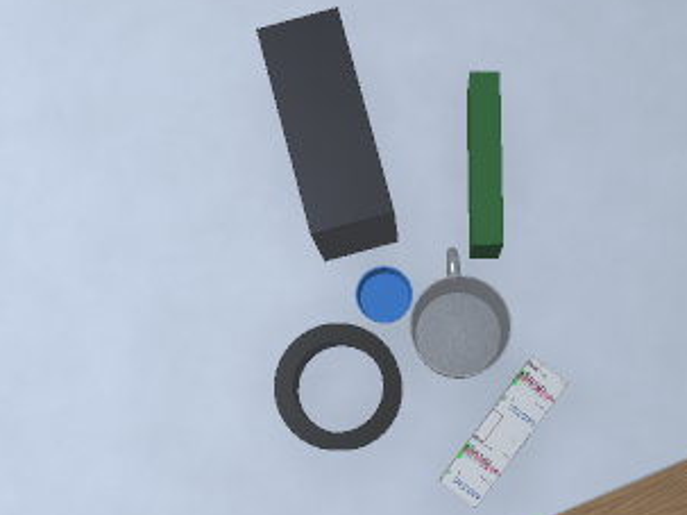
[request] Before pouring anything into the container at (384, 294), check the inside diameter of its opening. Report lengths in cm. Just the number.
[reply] 4.6
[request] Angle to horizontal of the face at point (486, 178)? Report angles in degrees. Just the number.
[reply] 0
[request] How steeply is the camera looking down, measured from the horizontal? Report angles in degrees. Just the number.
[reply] 79
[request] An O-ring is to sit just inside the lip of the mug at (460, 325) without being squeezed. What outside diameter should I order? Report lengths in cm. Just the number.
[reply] 8.0
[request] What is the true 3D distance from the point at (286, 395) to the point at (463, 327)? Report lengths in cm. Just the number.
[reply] 16.7
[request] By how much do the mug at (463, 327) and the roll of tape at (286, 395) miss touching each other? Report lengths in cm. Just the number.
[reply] 1.8
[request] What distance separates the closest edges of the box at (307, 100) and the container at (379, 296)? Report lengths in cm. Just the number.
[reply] 2.0
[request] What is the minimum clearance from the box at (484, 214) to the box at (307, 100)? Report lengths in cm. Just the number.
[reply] 6.3
